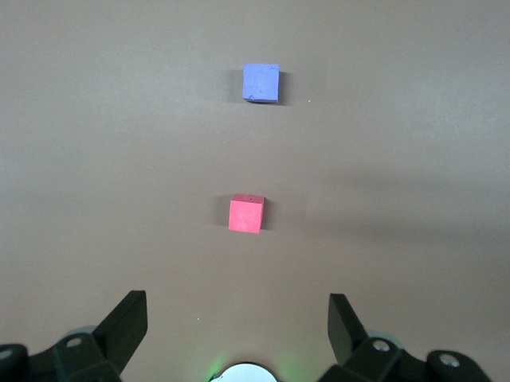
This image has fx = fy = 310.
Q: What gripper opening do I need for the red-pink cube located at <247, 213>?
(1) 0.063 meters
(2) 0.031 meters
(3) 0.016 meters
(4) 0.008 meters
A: 1
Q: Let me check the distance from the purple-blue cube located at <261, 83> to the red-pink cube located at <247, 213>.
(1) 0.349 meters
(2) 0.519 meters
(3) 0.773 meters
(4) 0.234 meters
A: 4
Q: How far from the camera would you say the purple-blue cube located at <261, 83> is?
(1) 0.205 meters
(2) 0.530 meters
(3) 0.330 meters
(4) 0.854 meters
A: 2
